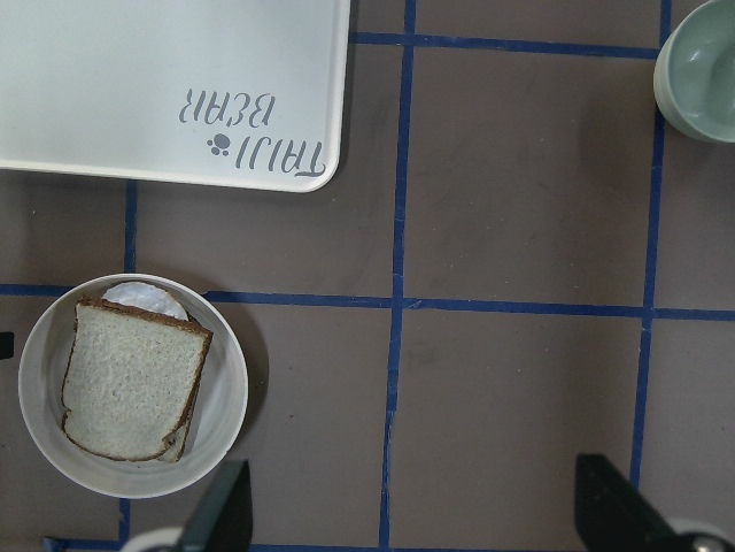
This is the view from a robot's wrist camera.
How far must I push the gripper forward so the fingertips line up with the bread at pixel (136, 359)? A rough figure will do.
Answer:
~0.28 m
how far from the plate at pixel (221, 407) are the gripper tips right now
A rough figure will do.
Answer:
~0.36 m
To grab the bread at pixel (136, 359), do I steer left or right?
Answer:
left
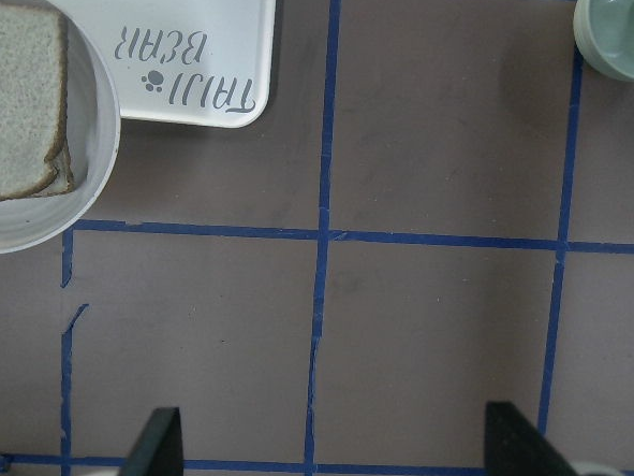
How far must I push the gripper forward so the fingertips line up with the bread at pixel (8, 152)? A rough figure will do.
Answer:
~0.15 m
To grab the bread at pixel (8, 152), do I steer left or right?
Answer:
left
